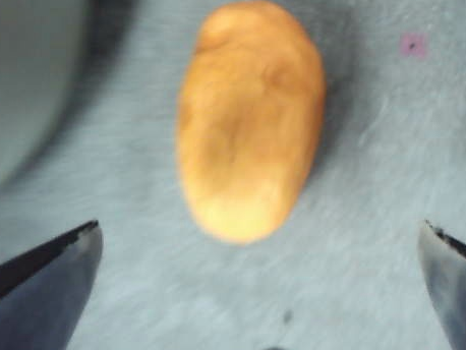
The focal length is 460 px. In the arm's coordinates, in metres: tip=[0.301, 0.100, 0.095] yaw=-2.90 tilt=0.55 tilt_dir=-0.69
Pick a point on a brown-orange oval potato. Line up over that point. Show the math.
Brown-orange oval potato: pixel (251, 101)
Where the gripper would land: (328, 212)
Gap right in the image ~ -0.015 m
Gap up in the image ~ 0.043 m
Image right, in the arm's axes = (cos(yaw), sin(yaw)) = (cos(-2.90), sin(-2.90)) = (-0.971, -0.239)
Image up, in the arm's axes = (-sin(yaw), cos(yaw)) = (0.239, -0.971)
Move = gap right * image right + gap up * image up = -0.015 * (-0.971, -0.239) + 0.043 * (0.239, -0.971) = (0.025, -0.038) m
New position = tip + move = (0.301, 0.100) + (0.025, -0.038) = (0.326, 0.062) m
Length of the move = sqrt(0.025**2 + (-0.038)**2) = 0.045 m
Lined up before moving (within 0.02 m)? 0.045 >= 0.02, so no
